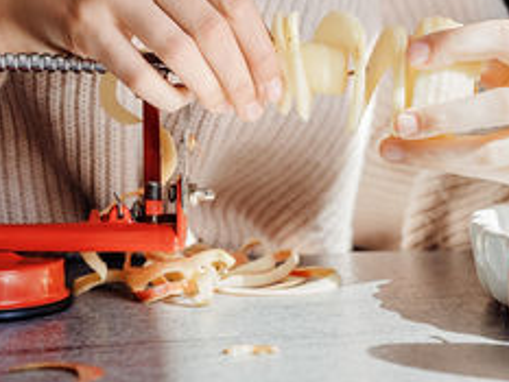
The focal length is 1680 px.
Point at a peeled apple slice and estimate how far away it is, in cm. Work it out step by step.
Position in the image: (352, 57)
Edge pixels: (337, 12), (354, 129)
Apparent span = √((354 - 337)² + (129 - 12)²) = 118 px
Physical span ≈ 6.2 cm
Depth = focal length × physical span / apparent span = 1680 × 6.2 / 118 = 88.3 cm
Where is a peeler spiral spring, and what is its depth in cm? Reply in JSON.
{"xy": [20, 62], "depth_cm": 83.8}
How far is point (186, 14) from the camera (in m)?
0.872
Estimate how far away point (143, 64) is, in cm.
87.2
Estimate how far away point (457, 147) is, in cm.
89.9
